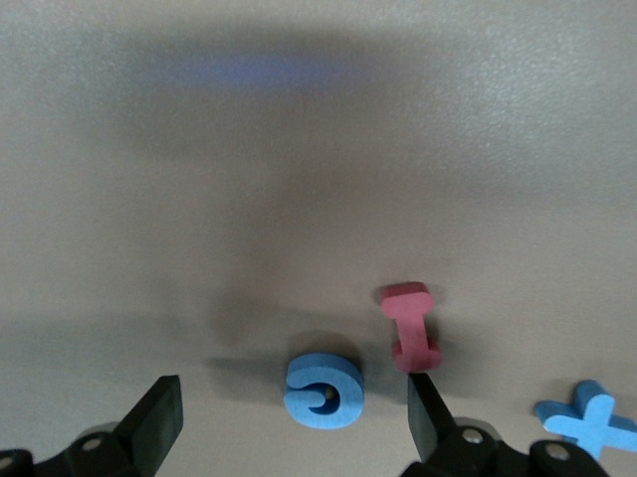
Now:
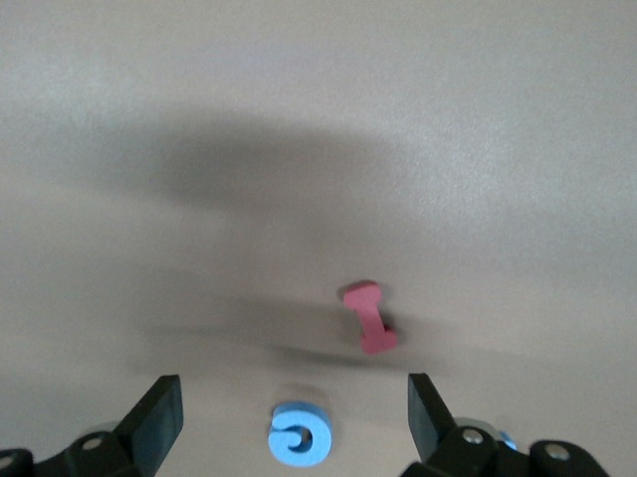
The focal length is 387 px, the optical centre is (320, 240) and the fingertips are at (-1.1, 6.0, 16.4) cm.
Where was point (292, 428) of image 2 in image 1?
[313, 386]
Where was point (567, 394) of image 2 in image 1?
out of view
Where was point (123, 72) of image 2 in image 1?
out of view
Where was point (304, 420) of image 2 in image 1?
[327, 377]
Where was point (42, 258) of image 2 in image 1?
out of view
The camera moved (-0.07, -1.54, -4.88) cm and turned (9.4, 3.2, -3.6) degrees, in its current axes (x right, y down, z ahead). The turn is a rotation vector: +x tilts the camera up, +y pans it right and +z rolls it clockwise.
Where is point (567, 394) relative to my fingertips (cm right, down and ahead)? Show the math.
Match in image 1: out of view, so can't triangulate
Estimated depth ≈ 17.7 cm
Right of the camera ≈ 11.5 cm
Down from the camera ≈ 7.2 cm
From the fingertips = (right, down, depth) − fingertips = (11.5, 7.2, 17.7) − (-1.1, 6.0, 16.4) = (12.6, 1.2, 1.3) cm
Between the fingers? no
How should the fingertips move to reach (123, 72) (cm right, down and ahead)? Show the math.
Match in image 1: out of view, so can't triangulate
Estimated depth ≈ 16.0 cm
Right of the camera ≈ -8.3 cm
Down from the camera ≈ -7.1 cm
From the fingertips = (right, down, depth) − fingertips = (-8.3, -7.1, 16.0) − (-1.1, 6.0, 16.4) = (-7.2, -13.1, -0.4) cm
Between the fingers? no
